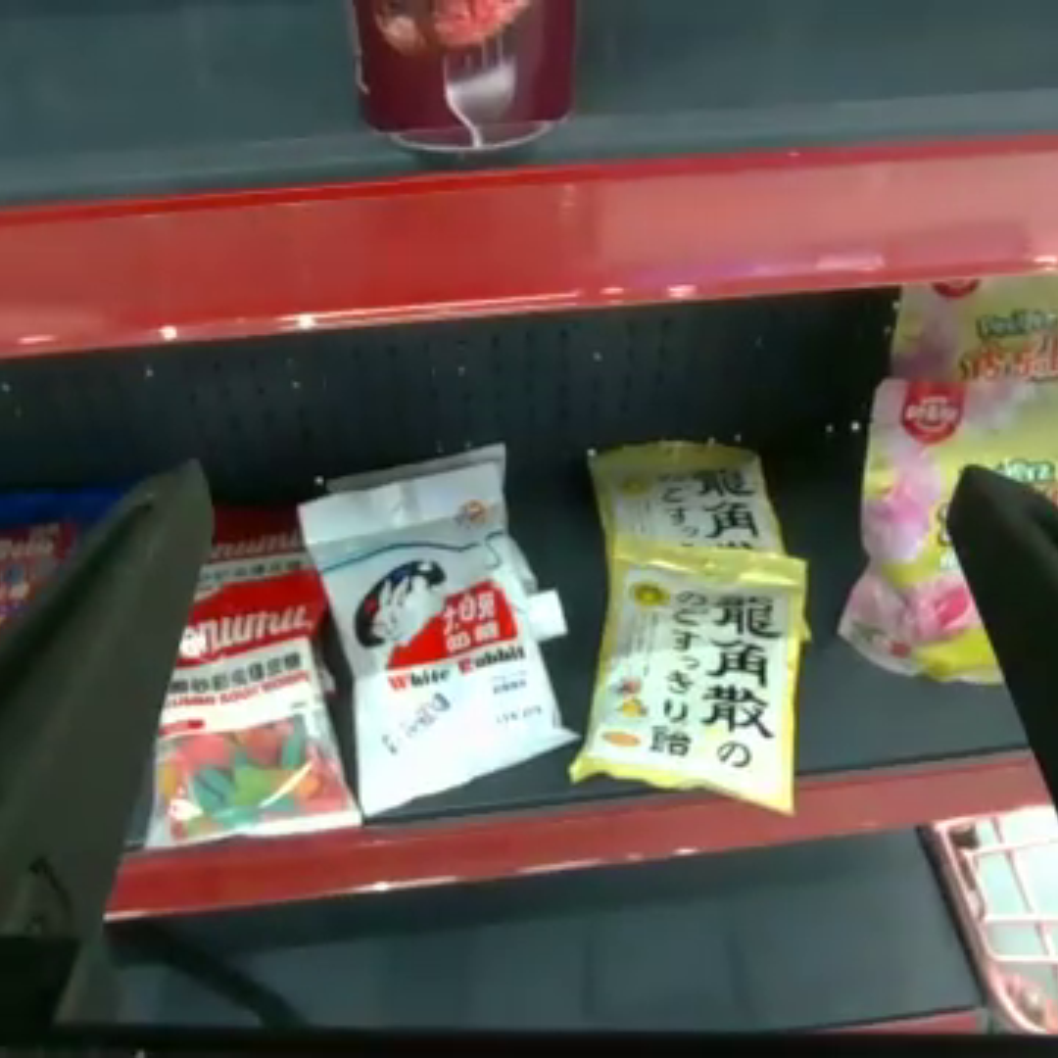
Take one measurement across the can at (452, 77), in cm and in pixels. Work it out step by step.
True size ≈ 6.0 cm
Endpoints: (360, 77), (574, 77)
Size in pixels = 574 - 360 = 214 px
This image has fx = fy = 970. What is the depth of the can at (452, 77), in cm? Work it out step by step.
Depth = focal length · true size / size in pixels = 970 · 6.0 / 214 = 27.2 cm
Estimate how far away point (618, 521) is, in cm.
71.5
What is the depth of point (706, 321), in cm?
69.7
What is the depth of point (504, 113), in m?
0.268
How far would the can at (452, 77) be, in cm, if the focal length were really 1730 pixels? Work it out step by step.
Depth = focal length · true size / size in pixels = 1730 · 6.0 / 214 = 48.5 cm
